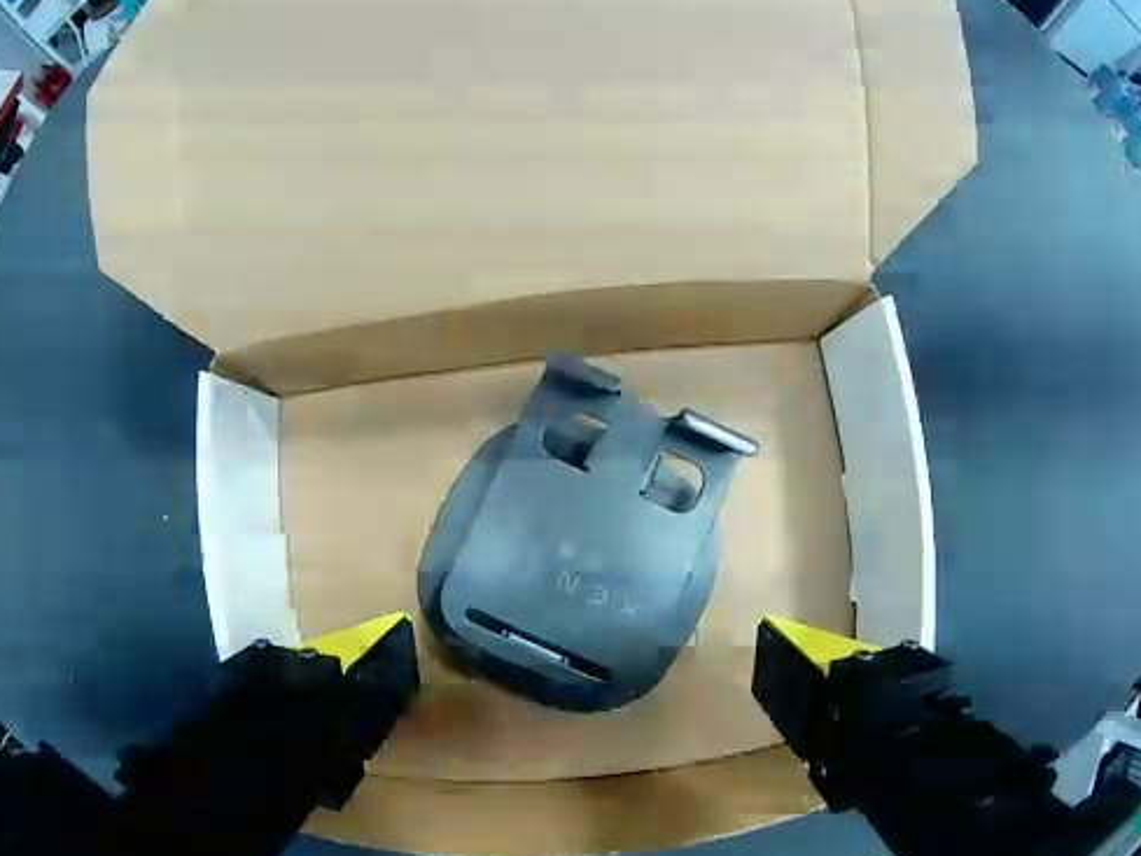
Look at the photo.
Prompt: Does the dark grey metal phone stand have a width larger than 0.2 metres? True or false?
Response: false

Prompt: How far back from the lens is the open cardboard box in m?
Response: about 0.126 metres

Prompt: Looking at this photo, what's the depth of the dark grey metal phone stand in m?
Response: about 0.120 metres

